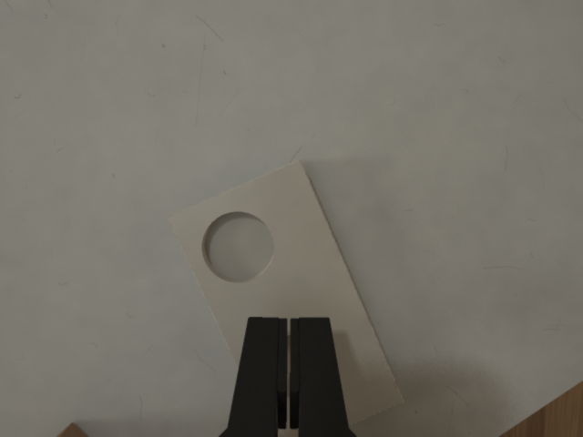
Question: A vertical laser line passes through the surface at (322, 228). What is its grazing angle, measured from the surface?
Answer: 90 deg.

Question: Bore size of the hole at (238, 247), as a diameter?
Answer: 0.026 m.

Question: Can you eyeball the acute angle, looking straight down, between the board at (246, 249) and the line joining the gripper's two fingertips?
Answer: 66 deg.

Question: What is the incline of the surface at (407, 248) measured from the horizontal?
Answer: 0 deg.

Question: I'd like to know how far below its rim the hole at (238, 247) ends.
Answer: 0.006 m.

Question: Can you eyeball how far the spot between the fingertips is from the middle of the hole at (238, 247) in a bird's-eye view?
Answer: 0.031 m.

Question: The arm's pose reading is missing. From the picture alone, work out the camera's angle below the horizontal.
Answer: 85 deg.

